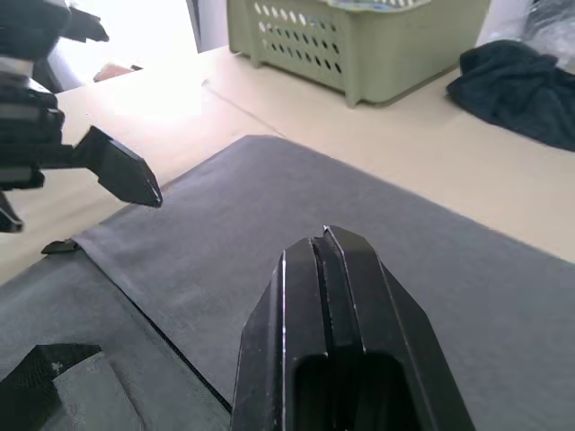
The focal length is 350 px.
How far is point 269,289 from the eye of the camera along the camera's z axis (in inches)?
2.81

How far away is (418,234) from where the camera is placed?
0.780 ft

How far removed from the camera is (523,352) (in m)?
0.17

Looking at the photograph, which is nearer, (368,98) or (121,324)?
(121,324)

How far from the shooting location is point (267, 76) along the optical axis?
55.8 cm

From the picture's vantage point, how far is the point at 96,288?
0.710ft

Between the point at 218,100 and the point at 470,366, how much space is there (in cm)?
45.4

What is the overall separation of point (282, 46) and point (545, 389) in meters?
0.50

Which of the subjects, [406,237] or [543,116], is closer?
[406,237]

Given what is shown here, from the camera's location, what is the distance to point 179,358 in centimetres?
17.5

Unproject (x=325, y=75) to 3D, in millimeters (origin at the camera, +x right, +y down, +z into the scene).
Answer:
(51, -189, 480)

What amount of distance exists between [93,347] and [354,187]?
0.21 meters

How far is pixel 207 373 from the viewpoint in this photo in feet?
0.55

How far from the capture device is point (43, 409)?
0.17 meters

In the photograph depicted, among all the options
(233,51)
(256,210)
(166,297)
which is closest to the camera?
(166,297)

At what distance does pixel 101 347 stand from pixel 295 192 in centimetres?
16.6

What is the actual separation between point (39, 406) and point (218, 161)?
21.8 cm

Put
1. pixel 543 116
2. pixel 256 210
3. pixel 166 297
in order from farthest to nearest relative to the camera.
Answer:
pixel 543 116 → pixel 256 210 → pixel 166 297

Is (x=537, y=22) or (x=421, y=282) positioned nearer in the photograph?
(x=421, y=282)

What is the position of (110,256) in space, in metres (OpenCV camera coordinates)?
(-0.120, 0.029, 0.235)

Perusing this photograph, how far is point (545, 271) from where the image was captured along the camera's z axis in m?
0.21

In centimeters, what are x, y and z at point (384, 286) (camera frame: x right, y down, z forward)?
(1.8, 1.4, 6.6)

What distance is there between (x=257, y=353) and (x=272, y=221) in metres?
0.19
